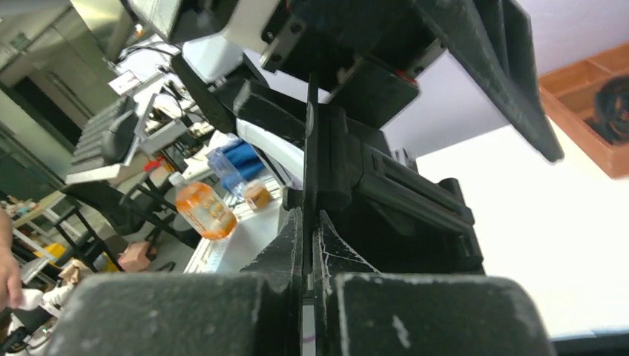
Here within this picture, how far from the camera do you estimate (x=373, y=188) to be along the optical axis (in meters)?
0.122

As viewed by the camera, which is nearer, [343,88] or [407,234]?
[407,234]

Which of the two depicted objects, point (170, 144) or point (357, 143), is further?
point (170, 144)

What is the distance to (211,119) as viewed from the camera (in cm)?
47.3

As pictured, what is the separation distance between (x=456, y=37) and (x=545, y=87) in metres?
0.618

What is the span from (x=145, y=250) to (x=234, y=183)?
7.496ft

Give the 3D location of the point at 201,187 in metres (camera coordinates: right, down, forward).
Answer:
(-0.272, 0.020, 0.781)

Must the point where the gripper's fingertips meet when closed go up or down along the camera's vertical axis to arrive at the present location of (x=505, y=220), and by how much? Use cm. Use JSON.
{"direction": "down", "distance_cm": 4.3}

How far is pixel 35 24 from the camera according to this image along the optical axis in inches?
154.84

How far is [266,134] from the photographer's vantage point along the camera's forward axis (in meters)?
0.441

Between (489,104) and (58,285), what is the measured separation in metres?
3.119

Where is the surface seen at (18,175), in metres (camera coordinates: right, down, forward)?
(-4.052, -0.051, 4.380)

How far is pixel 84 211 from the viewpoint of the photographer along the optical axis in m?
2.852

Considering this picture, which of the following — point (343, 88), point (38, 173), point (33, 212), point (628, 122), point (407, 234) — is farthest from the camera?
point (38, 173)

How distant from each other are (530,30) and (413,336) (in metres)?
0.178

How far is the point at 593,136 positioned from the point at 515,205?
0.132 m

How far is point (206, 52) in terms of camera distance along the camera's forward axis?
15.30 inches

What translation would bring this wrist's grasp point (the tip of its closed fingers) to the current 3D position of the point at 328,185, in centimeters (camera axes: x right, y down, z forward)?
(0.7, -1.5, -4.3)

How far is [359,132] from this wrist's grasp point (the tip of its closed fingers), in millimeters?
78

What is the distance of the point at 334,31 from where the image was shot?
0.154m

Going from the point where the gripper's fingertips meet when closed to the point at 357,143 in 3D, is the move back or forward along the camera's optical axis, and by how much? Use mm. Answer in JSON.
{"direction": "back", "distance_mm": 21}

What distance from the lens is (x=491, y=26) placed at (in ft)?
0.457

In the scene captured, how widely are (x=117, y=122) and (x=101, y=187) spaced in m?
2.511

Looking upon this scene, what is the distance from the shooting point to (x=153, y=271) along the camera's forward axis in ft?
8.663

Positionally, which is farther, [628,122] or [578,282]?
[628,122]

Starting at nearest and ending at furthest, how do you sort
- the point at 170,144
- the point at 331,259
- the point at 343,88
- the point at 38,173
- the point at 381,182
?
the point at 331,259
the point at 381,182
the point at 343,88
the point at 170,144
the point at 38,173

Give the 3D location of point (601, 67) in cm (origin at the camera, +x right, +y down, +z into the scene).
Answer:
(48.7, -18.9, 53.8)
